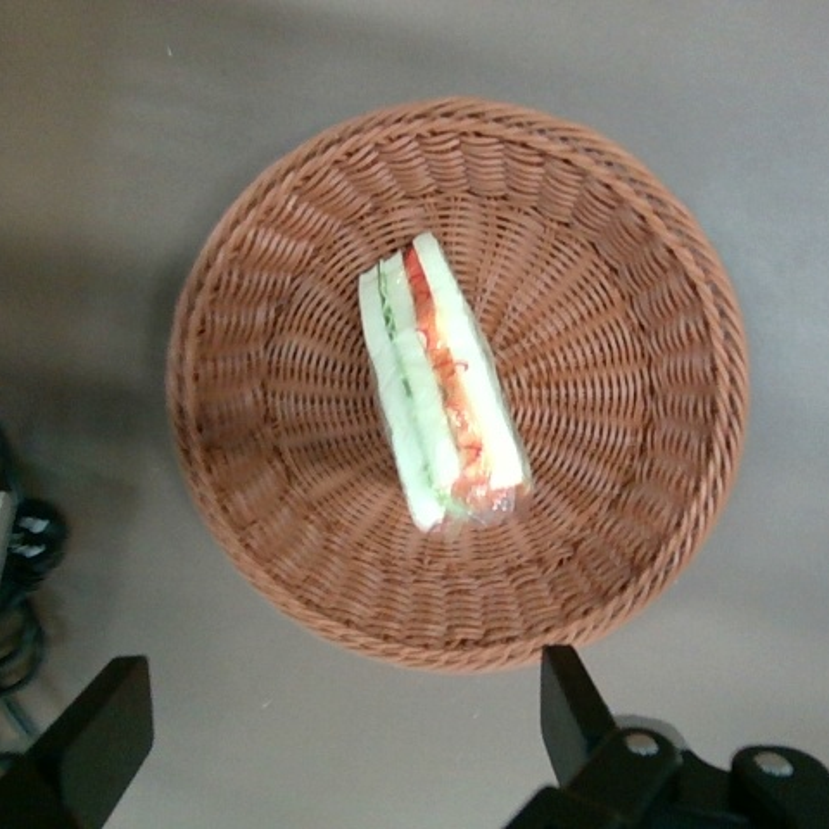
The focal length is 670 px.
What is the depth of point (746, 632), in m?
0.416
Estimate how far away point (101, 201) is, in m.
0.379
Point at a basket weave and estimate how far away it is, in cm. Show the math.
Location: (600, 292)
Opposite edges: (255, 181), (661, 588)
Size in the image = sqrt((661 - 255)^2 + (588 - 181)^2) = 575 px
True size: about 28.9 cm
Distance = focal length * true size / size in the image = 670 * 28.9 / 575 = 33.7 cm
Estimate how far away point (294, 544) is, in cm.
38.6
